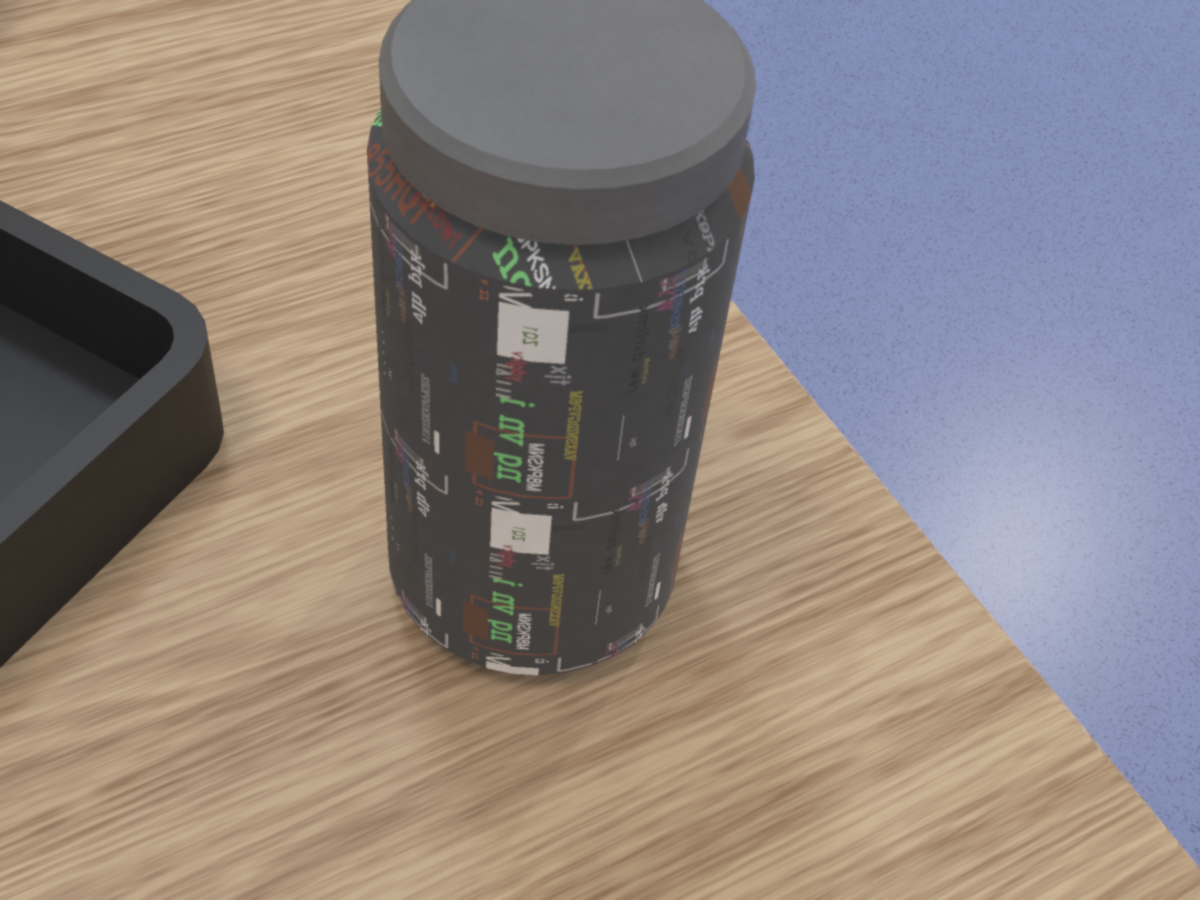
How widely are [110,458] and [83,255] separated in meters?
0.060

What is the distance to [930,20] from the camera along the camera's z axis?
1591 millimetres

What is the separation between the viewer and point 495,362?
0.250 meters

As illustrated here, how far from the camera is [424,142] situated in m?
0.228

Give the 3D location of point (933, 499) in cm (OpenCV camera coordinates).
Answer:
(25.8, 3.8, 117.6)

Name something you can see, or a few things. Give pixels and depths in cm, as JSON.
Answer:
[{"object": "jar", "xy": [550, 309], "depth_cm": 23.9}]

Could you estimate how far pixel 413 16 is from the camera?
244mm

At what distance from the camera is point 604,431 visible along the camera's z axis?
0.866 ft

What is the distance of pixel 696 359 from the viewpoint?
10.44 inches

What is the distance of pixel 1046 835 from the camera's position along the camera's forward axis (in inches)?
12.39

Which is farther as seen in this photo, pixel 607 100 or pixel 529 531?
pixel 529 531

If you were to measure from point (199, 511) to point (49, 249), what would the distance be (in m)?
0.071

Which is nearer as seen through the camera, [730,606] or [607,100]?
[607,100]

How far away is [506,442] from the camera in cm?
26.5

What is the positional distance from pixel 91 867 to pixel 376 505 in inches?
4.04

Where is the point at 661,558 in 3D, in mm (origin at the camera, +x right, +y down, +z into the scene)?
(13, 22, 312)

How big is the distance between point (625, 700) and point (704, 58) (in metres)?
0.145

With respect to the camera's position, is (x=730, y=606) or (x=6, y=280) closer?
(x=730, y=606)
